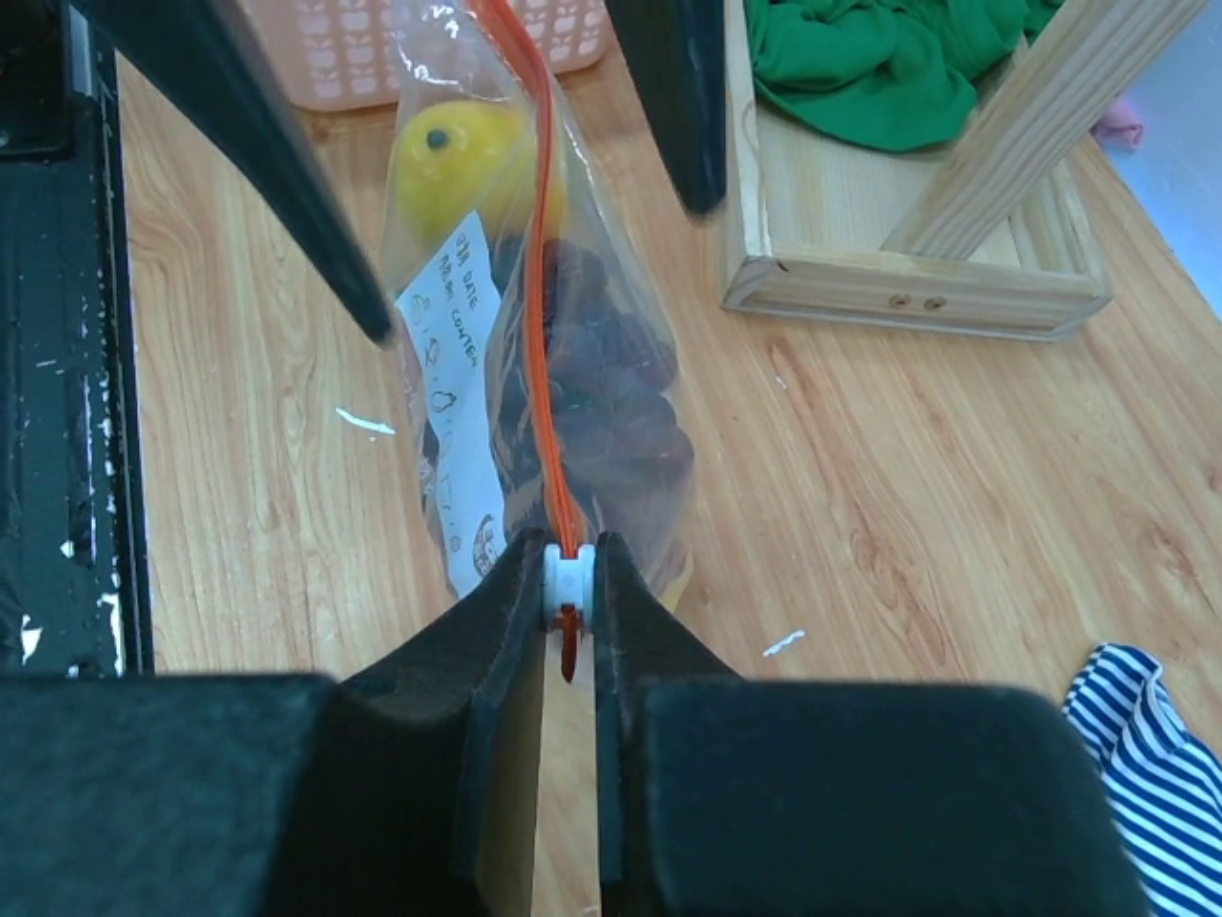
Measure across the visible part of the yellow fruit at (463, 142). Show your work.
True size ≈ 3.3 cm
Edges: (463, 102), (463, 216)
Size in the image = 216 − 102 = 114 px
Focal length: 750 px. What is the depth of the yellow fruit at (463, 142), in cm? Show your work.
Depth = focal length × true size / size in the image = 750 × 3.3 / 114 = 21.7 cm
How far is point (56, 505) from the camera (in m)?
0.356
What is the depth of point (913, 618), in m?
0.402
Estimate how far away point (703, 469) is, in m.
0.419
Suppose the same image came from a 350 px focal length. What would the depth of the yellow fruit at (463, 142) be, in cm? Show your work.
Depth = focal length × true size / size in the image = 350 × 3.3 / 114 = 10.1 cm
